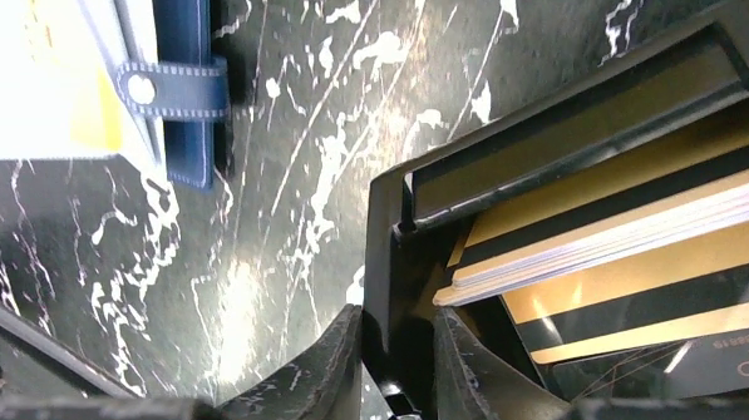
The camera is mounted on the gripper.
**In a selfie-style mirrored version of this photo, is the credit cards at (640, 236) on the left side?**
yes

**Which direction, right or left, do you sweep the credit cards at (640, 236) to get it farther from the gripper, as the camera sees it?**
right

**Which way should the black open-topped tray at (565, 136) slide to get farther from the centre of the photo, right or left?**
right

